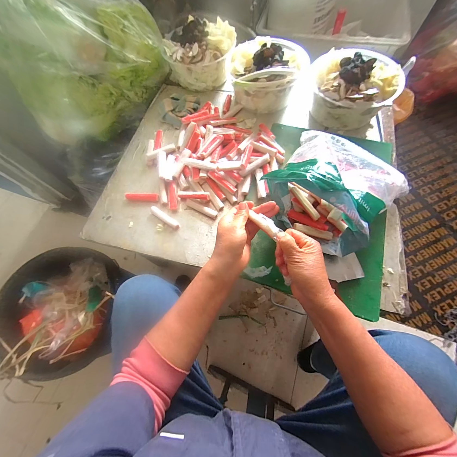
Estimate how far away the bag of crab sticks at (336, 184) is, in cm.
43.5
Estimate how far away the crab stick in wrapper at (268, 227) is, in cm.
37.3
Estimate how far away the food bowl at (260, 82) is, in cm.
62.3
